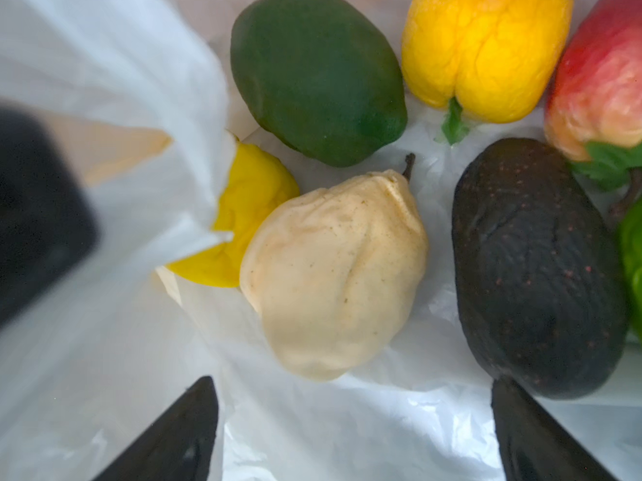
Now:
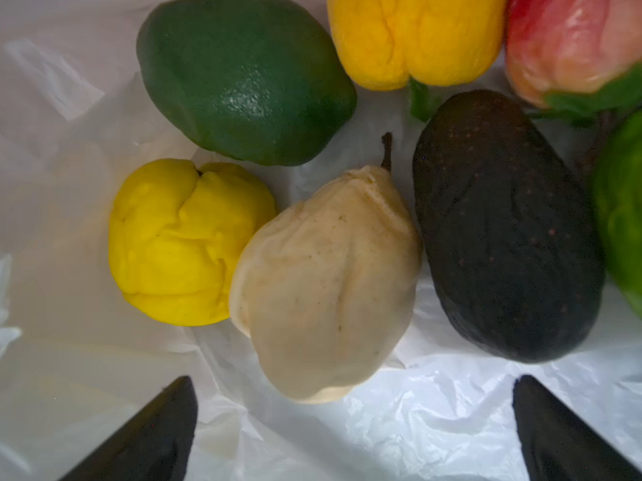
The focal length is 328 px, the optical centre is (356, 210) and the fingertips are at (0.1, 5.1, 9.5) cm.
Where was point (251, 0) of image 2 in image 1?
[342, 13]
